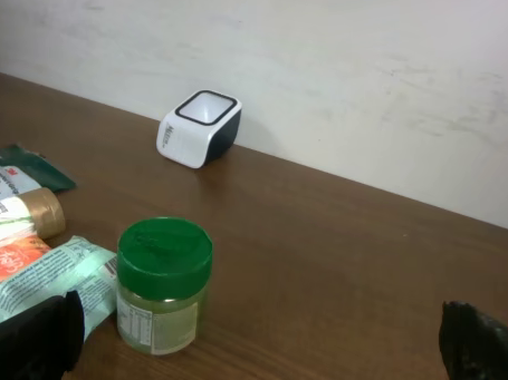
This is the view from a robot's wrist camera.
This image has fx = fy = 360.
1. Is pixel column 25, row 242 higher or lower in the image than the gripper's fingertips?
Higher
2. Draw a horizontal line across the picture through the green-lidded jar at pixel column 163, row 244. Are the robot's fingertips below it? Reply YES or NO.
YES
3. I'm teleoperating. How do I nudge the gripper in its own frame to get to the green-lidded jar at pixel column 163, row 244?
6.4 centimetres to the left, then 7.1 centimetres down, then 14.2 centimetres forward
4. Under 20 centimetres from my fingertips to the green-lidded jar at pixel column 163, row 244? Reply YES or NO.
YES
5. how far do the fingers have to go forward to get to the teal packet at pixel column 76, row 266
15.7 centimetres
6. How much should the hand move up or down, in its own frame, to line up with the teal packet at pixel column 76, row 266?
10.3 centimetres down
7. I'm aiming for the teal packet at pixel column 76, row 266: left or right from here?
Left
